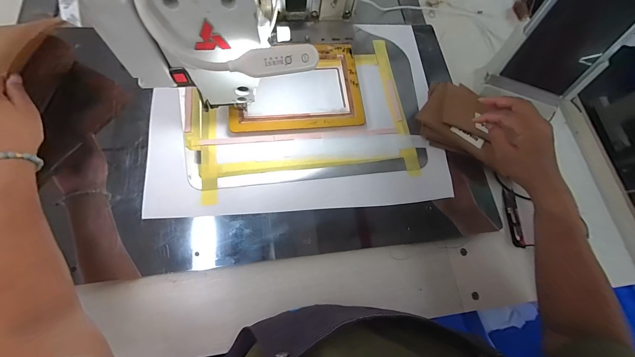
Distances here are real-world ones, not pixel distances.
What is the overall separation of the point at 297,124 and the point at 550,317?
47.6 cm

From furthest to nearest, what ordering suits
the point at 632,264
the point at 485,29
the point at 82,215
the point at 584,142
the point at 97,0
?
the point at 485,29, the point at 584,142, the point at 632,264, the point at 82,215, the point at 97,0

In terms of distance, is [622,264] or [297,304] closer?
[297,304]

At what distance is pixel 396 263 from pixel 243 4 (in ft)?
1.302

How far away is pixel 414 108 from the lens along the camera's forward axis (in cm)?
52.1

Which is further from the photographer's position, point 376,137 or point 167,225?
point 376,137

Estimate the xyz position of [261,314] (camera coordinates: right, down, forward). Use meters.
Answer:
(-0.081, 0.196, 0.400)

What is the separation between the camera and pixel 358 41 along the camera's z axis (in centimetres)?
57.5

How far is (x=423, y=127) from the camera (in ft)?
1.619

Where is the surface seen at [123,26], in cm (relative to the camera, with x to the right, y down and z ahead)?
(-18.4, -14.5, 26.4)

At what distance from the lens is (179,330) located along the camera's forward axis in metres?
0.373

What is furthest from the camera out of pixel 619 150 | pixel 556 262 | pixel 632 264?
pixel 619 150

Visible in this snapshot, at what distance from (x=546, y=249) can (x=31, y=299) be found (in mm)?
607

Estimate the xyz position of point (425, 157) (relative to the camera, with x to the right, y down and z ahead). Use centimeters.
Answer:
(19.2, -3.6, 49.1)

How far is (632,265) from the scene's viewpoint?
0.499m

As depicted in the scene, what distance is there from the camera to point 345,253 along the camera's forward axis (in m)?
0.442

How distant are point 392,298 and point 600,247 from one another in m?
0.449

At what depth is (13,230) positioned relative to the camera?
28.5cm

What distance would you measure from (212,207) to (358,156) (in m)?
0.254

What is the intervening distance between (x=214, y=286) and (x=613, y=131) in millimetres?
2291

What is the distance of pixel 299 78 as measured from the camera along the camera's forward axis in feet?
1.782

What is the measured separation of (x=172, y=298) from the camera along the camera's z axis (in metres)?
0.384

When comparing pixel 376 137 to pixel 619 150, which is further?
pixel 619 150
